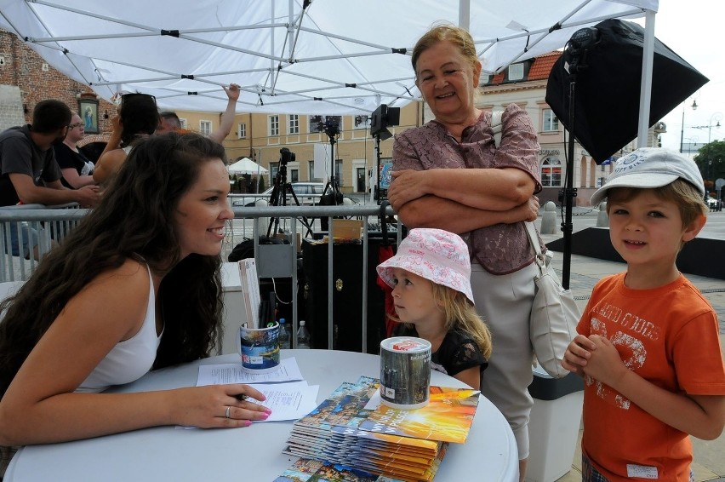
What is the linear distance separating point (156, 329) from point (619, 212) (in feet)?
4.58

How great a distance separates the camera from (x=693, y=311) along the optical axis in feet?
4.11

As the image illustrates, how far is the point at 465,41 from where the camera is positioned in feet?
5.94

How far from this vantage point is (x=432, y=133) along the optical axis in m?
1.91

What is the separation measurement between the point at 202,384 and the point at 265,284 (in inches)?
95.6

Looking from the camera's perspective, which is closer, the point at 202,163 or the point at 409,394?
the point at 409,394

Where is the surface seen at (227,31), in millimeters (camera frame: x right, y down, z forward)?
(-1764, -2744, 6457)

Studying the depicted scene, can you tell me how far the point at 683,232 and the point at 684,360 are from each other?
0.35 meters

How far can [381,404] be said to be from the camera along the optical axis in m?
1.11

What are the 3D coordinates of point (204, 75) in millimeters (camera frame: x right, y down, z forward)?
(-2623, -2750, 8203)

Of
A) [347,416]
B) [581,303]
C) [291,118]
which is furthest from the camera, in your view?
[291,118]

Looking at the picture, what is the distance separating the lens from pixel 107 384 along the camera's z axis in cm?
134

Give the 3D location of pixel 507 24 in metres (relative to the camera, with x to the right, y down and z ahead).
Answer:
(1.91, -2.85, 6.50)

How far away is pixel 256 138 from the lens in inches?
1508

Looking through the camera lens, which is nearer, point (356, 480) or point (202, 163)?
point (356, 480)

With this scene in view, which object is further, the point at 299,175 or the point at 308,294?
the point at 299,175

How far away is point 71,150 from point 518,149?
16.2ft

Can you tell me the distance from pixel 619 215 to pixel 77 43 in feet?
26.8

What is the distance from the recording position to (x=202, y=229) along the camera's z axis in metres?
1.44

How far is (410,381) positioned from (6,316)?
1110mm

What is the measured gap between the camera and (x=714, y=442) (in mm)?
2633

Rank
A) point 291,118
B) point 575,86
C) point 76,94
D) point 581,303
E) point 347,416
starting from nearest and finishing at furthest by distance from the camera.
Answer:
point 347,416 < point 575,86 < point 581,303 < point 76,94 < point 291,118

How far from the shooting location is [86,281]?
119cm
